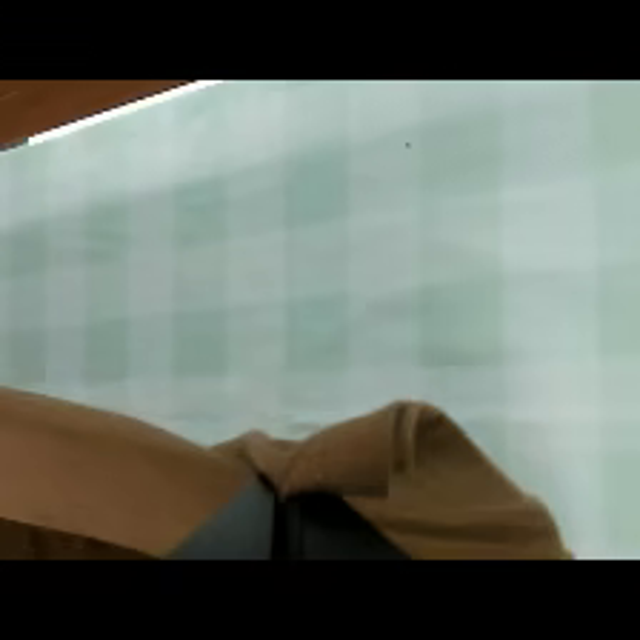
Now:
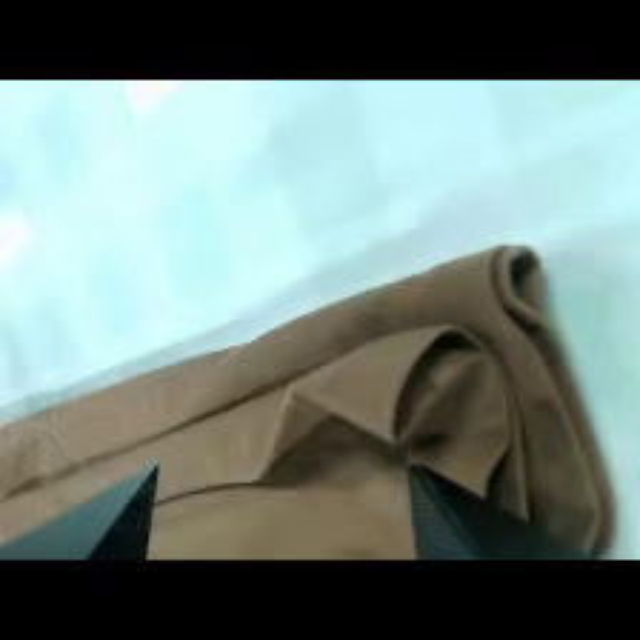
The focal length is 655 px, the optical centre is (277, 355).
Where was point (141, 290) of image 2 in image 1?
[238, 338]
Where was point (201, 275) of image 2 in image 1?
[312, 345]
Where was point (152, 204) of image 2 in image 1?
[283, 278]
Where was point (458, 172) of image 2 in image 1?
[569, 344]
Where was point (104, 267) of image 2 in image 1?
[201, 308]
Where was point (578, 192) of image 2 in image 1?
out of view
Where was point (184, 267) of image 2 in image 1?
[296, 334]
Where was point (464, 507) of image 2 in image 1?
on the gripper
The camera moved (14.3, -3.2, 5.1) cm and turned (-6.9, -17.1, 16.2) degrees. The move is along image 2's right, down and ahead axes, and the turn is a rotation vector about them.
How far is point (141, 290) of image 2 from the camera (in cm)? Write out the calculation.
In image 1: (238, 338)
Lens distortion: small
With the camera's turn undone = (238, 338) rotated by (6.9, 17.1, -16.2) degrees = (420, 241)
Parallax in x = 420 - 141 = 279 px
Pixels from centre = 420 - 277 = 143 px
Depth = (focal length · move right - pixels from centre · move ahead) / parallax = (655 · 14.3 - 143 · 5.1) / 279 = (9366.5 - 729.3) / 279 = 8637.2 / 279 = 31.0 cm
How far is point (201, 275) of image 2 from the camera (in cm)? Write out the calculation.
In image 1: (312, 345)
Lens distortion: small
With the camera's turn undone = (312, 345) rotated by (6.9, 17.1, -16.2) degrees = (500, 224)
Parallax in x = 500 - 201 = 299 px
Pixels from centre = 500 - 277 = 223 px
Depth = (focal length · move right - pixels from centre · move ahead) / parallax = (655 · 14.3 - 223 · 5.1) / 299 = (9366.5 - 1137.3) / 299 = 8229.2 / 299 = 27.5 cm
